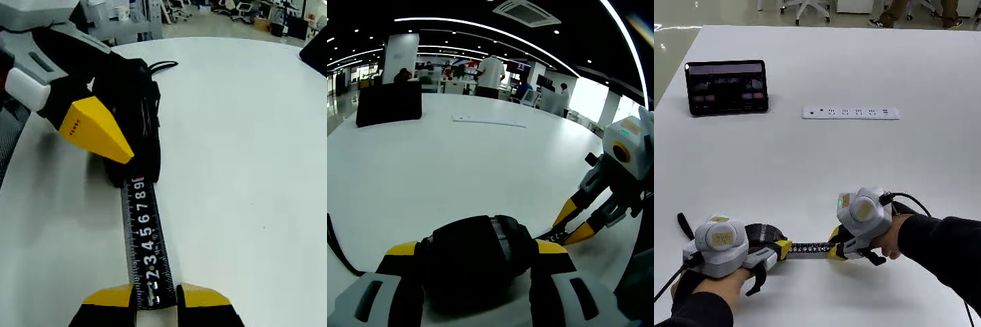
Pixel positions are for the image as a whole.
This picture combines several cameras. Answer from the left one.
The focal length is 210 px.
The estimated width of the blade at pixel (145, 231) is 2.3 cm.
